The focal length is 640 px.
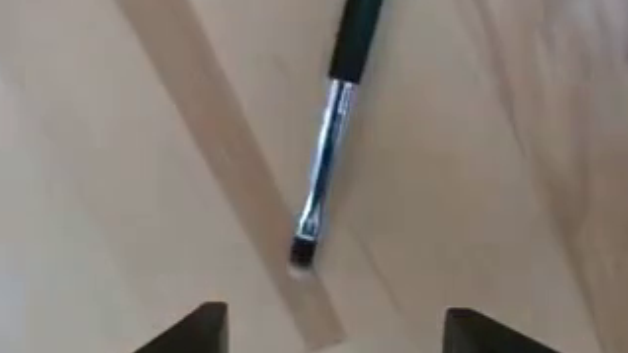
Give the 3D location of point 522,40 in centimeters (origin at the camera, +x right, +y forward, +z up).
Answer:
(3.6, 11.6, 2.4)

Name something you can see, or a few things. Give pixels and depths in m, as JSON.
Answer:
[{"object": "thin dark paintbrush", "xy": [342, 70], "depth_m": 0.119}]

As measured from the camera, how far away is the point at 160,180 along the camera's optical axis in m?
0.129

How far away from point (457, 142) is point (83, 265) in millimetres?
81

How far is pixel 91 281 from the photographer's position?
0.134 metres

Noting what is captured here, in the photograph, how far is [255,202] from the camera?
0.127 metres

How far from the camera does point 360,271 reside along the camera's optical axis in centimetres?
12.6

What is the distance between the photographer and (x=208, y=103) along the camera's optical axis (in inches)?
4.92

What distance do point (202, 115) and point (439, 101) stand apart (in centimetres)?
4.5

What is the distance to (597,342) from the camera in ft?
0.399

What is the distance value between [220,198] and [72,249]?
3.5 cm

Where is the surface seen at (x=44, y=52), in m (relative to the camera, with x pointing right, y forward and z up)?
(-0.055, 0.128, 0.025)

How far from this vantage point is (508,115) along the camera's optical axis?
0.118 meters

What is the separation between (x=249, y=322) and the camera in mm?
130

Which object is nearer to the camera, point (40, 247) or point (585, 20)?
point (585, 20)

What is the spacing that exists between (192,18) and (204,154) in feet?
0.085
